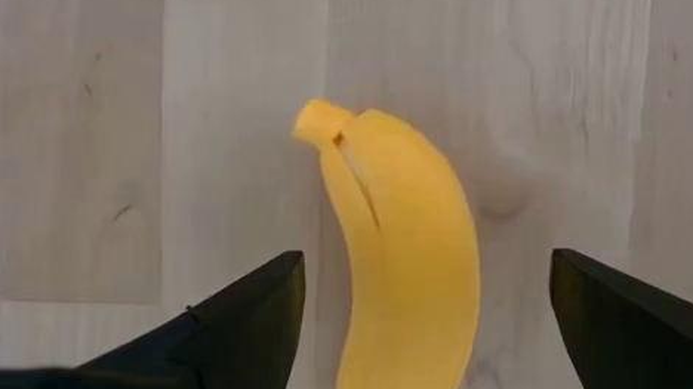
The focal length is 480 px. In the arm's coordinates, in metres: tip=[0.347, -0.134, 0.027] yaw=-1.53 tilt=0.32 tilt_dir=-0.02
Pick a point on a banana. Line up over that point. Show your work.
Banana: at (407, 281)
Going straight down, the gripper lands at: (426, 268)
Error right in the image ≈ -0.004 m
Error up in the image ≈ -0.003 m
Image right, in the arm's axes = (cos(yaw), sin(yaw)) = (cos(-1.53), sin(-1.53)) = (0.041, -0.999)
Image up, in the arm's axes = (-sin(yaw), cos(yaw)) = (0.999, 0.041)
Move = error right × image right + error up × image up = -0.004 × (0.041, -0.999) + (-0.003) × (0.999, 0.041) = (-0.003, 0.004) m
Target = tip + move = (0.347, -0.134) + (-0.003, 0.004) = (0.344, -0.130) m
Distance to move = √((-0.003)² + 0.004²) = 0.005 m
Lined up to begin with (within 0.02 m)? 0.005 < 0.02, so yes
